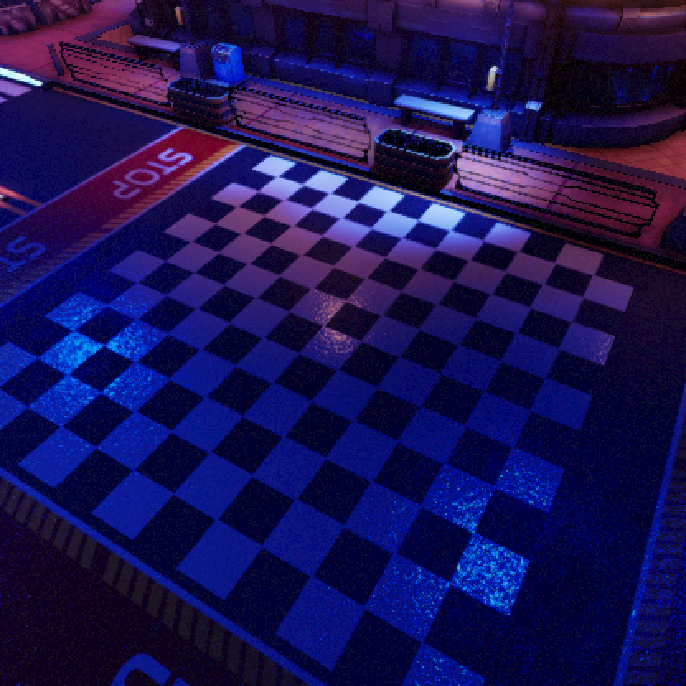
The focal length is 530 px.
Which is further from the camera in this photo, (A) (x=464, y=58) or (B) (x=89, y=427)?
(A) (x=464, y=58)

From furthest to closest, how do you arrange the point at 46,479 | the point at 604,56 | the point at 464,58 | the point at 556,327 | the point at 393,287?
the point at 464,58 → the point at 604,56 → the point at 393,287 → the point at 556,327 → the point at 46,479

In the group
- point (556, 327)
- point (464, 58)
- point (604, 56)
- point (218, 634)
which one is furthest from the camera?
point (464, 58)

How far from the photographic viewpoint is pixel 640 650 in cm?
670

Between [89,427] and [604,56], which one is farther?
[604,56]

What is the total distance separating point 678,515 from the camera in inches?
315

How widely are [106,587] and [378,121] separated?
608 inches

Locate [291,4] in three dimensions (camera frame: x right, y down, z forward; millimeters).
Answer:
(-1641, -11028, 18226)

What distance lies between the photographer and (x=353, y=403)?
989 cm

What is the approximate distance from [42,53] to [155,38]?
5131mm

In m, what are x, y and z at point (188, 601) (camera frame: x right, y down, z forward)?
(-2.21, 3.75, 7.50)

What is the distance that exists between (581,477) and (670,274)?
21.0ft

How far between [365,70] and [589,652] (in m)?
18.2

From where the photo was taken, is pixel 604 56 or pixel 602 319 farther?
pixel 604 56

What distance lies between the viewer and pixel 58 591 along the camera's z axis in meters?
7.71

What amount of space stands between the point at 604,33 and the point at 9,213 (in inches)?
648

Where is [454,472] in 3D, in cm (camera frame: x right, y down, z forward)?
(191, 222, 876)

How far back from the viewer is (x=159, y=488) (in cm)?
881

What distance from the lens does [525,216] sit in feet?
44.8

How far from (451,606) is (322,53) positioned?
61.0 feet

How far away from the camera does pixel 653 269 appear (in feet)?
40.3

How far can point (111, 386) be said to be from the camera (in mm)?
10437

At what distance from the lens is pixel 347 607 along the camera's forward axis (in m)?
7.31
